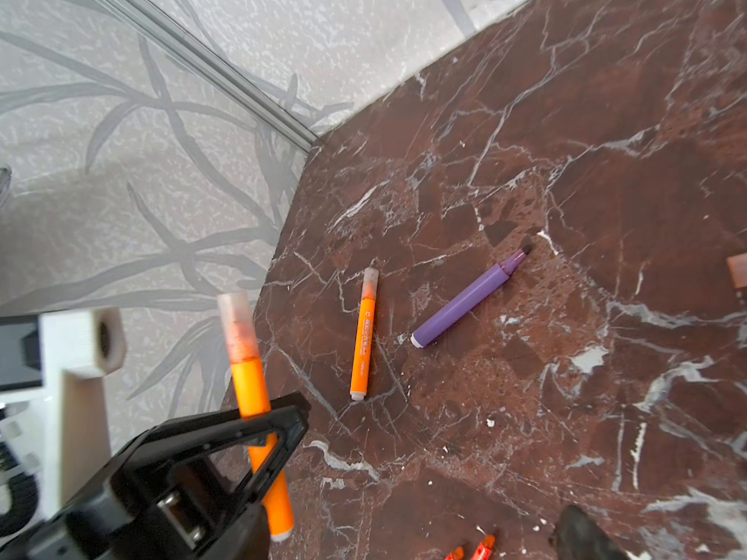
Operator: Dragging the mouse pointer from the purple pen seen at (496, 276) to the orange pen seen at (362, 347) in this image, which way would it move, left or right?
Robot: left
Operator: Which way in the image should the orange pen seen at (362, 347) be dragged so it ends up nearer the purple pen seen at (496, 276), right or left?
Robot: right
